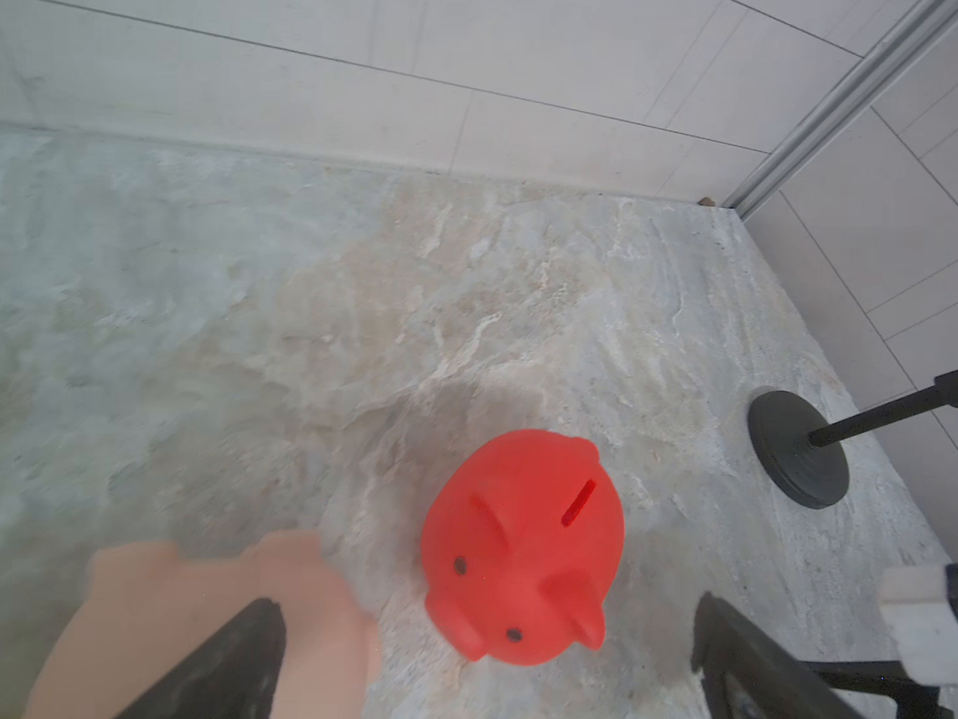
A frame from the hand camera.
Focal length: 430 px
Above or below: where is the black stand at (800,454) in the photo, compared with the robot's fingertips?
above
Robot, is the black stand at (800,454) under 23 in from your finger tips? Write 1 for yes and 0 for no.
1
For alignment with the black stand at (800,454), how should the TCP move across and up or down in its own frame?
right by 11.6 in and down by 6.9 in
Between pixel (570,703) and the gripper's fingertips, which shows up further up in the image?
the gripper's fingertips
